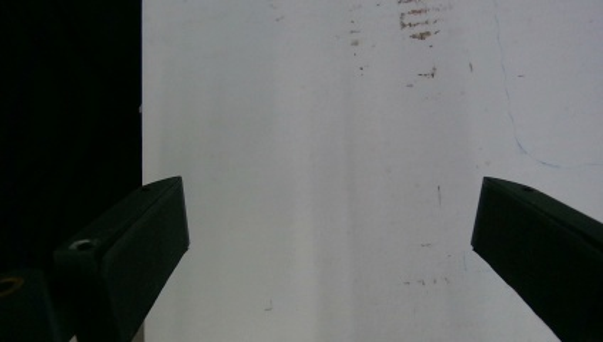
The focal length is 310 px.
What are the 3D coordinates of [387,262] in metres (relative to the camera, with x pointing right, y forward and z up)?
(0.066, 0.234, -0.070)

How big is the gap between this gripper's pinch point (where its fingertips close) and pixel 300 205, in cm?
13.4

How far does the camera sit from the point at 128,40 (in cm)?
40.3

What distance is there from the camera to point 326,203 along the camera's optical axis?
243 millimetres

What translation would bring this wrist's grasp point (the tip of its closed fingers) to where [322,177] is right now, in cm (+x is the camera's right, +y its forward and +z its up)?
(0.8, 13.3, 0.1)

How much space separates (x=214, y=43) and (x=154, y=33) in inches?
2.19

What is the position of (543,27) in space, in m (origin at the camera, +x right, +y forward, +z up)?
(0.195, 0.247, 0.115)

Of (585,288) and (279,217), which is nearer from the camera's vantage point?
(585,288)

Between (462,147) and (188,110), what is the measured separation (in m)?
0.224

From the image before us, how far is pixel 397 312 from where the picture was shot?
0.754 feet

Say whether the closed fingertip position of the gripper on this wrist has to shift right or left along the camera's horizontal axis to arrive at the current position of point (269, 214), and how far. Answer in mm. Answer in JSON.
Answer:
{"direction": "left", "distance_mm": 34}

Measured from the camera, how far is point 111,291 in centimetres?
6.2

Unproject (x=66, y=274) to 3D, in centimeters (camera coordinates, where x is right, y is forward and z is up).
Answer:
(-4.5, 5.9, -2.0)

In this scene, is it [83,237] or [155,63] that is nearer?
[83,237]

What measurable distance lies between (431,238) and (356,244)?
0.057 m

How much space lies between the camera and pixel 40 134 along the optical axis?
360 mm

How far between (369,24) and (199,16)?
14.6 cm

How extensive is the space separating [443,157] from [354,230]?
89mm

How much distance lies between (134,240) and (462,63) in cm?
26.5

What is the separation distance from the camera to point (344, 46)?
25.6cm

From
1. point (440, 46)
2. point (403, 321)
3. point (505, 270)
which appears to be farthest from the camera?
point (440, 46)

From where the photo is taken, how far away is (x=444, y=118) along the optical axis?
0.244 m

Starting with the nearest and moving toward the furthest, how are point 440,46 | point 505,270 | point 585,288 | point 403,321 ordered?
point 585,288 < point 505,270 < point 403,321 < point 440,46

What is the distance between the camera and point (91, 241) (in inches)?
2.45

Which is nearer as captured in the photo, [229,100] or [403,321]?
[403,321]

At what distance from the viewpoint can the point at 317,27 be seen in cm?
25.9

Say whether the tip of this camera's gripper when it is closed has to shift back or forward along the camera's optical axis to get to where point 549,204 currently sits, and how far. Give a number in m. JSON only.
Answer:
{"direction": "back", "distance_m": 0.040}
